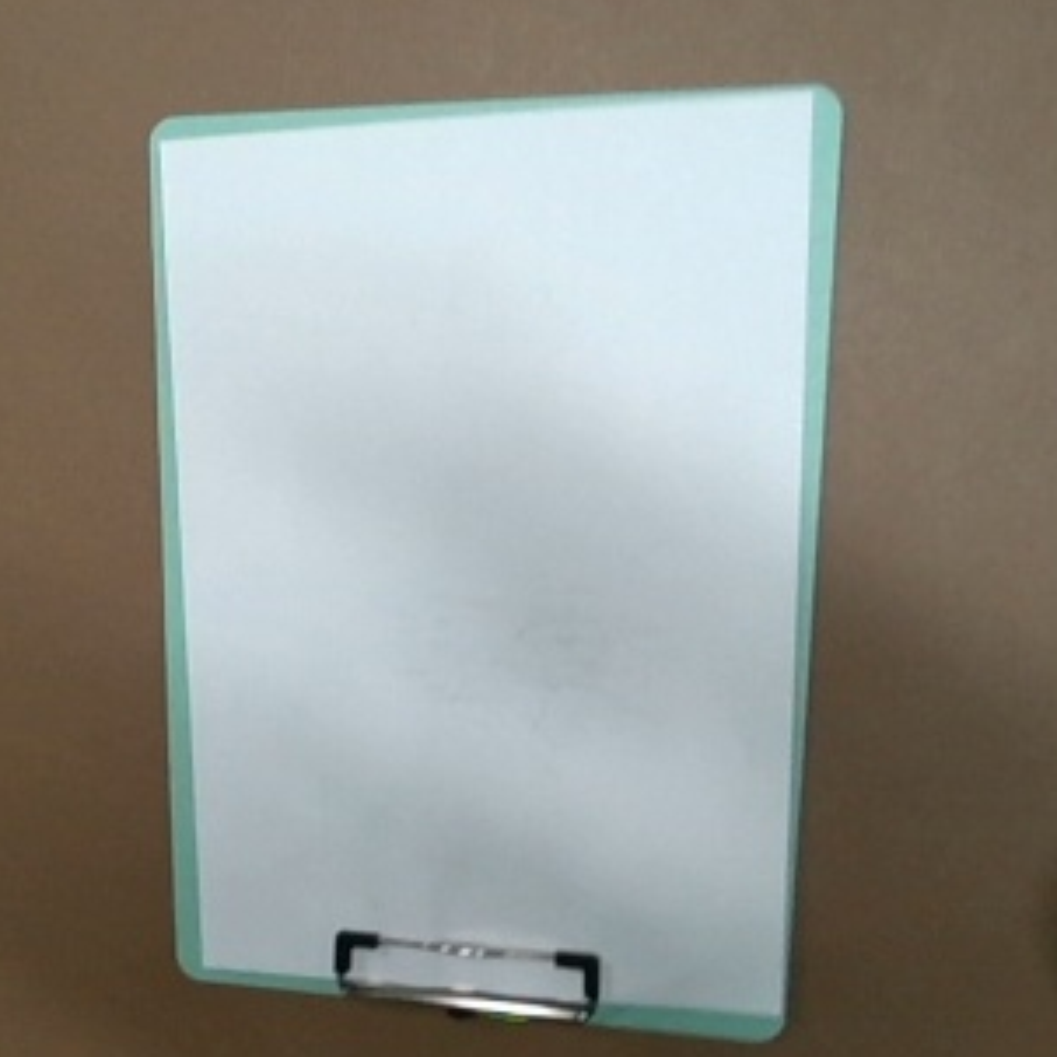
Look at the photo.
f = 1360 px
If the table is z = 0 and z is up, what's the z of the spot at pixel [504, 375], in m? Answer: About 0.000 m
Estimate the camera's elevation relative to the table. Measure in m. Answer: About 0.451 m
